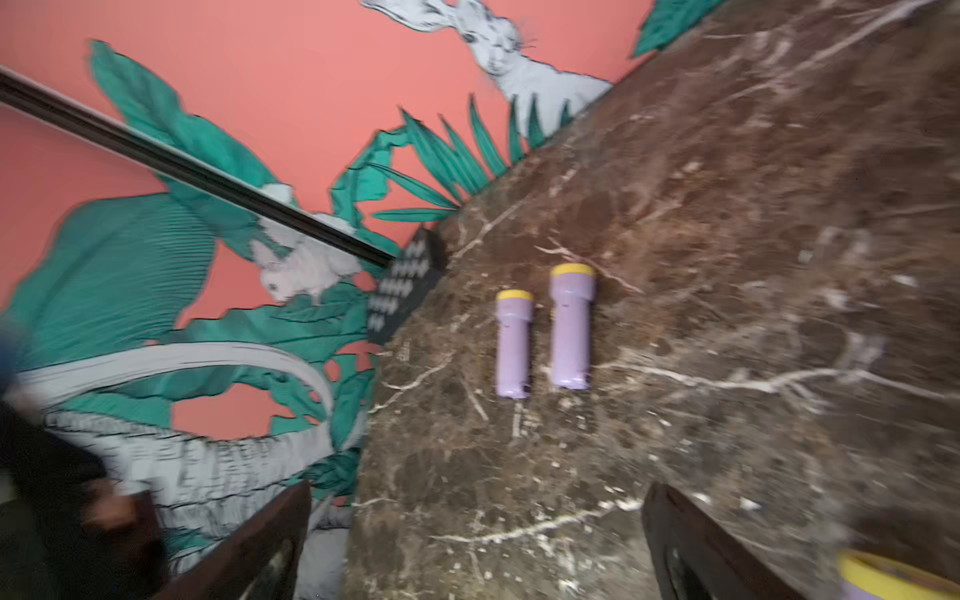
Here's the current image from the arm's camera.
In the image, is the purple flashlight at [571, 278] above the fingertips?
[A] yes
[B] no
[A] yes
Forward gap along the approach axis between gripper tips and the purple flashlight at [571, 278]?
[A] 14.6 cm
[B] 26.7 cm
[B] 26.7 cm
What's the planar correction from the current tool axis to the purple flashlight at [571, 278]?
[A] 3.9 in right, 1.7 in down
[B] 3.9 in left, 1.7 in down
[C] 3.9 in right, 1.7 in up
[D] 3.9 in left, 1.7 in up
[A] 3.9 in right, 1.7 in down
